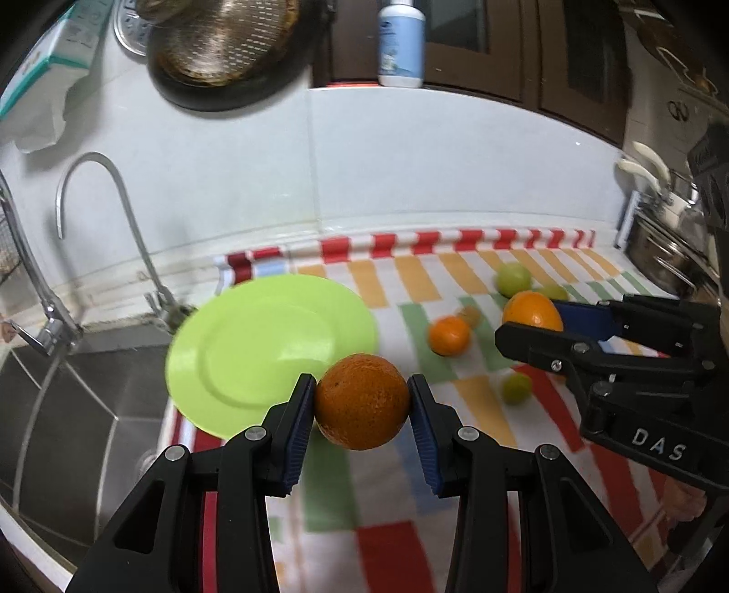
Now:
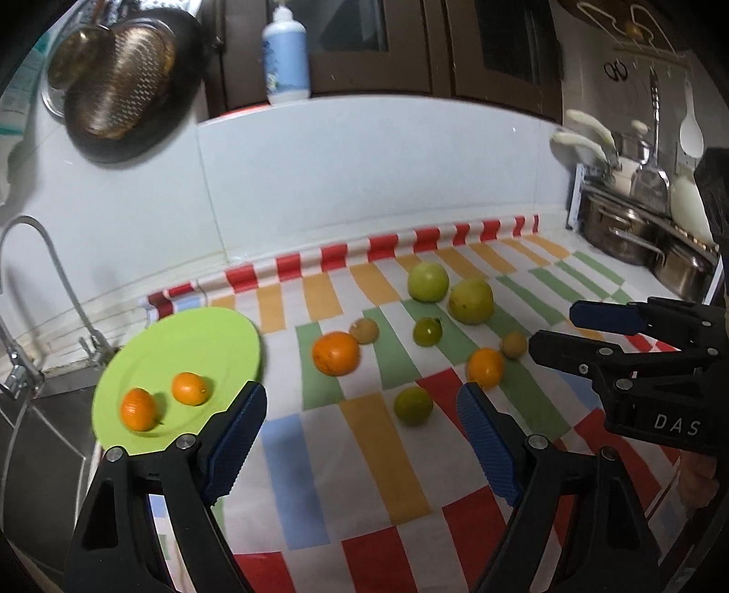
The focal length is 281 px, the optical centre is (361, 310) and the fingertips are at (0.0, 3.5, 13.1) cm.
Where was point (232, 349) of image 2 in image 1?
[336, 321]
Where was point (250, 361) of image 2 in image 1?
[362, 335]
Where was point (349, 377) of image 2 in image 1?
[458, 358]
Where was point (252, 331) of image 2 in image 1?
[361, 304]
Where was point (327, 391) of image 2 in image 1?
[441, 370]
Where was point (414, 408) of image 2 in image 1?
[518, 390]
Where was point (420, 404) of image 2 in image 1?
[523, 387]
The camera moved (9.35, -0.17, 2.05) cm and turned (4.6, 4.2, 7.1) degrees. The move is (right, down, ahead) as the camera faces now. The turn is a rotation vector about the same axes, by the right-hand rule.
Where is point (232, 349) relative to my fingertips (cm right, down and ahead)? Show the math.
Match in image 1: (336, 321)
Lens distortion: too large to triangulate
Estimated depth ≈ 26.9 cm
Right of the camera ≈ -13.5 cm
Down from the camera ≈ 4.1 cm
From the fingertips = (right, down, depth) − fingertips = (-13.5, 4.1, 26.9) − (0.0, 3.5, 13.1) = (-13.5, 0.6, 13.8) cm
Would the fingertips close on that exact spot? no
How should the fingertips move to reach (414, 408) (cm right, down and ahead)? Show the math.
Match in image 1: (518, 390)
Lens distortion: too large to triangulate
Estimated depth ≈ 19.4 cm
Right of the camera ≈ 3.9 cm
Down from the camera ≈ 7.2 cm
From the fingertips = (right, down, depth) − fingertips = (3.9, 7.2, 19.4) − (0.0, 3.5, 13.1) = (3.9, 3.7, 6.3) cm
Would the fingertips close on that exact spot? no
